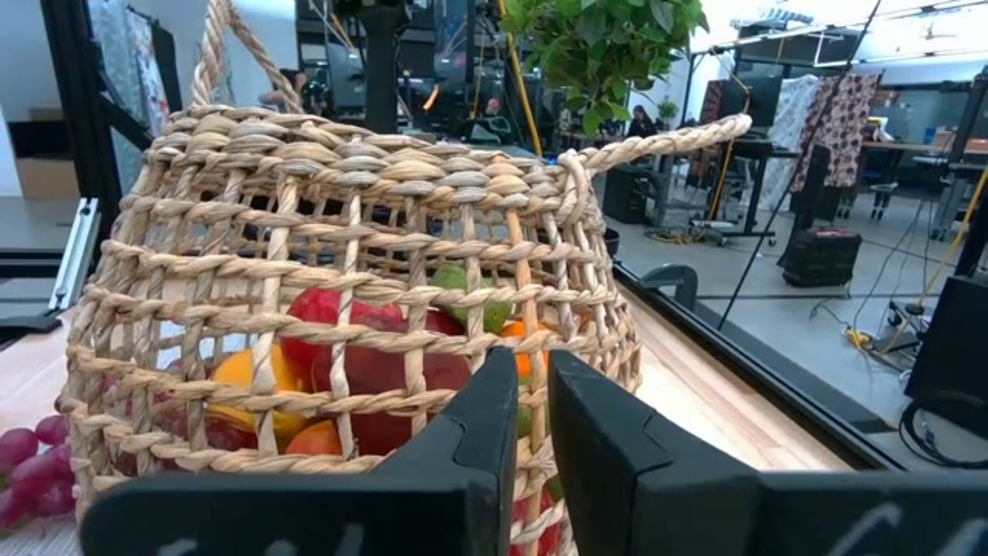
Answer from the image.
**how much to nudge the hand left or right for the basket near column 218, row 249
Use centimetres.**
11.4 centimeters to the left

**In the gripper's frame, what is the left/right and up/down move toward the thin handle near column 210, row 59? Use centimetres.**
17.7 centimeters to the left / 7.5 centimeters up

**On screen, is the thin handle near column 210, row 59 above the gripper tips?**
Yes

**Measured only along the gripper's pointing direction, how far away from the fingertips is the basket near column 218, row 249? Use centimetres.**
8.4 centimeters

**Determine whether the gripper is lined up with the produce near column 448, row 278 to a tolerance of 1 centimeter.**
No

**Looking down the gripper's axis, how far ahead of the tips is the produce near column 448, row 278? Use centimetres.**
9.3 centimeters

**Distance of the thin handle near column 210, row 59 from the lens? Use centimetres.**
29.4 centimeters

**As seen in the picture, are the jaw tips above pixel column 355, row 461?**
Yes

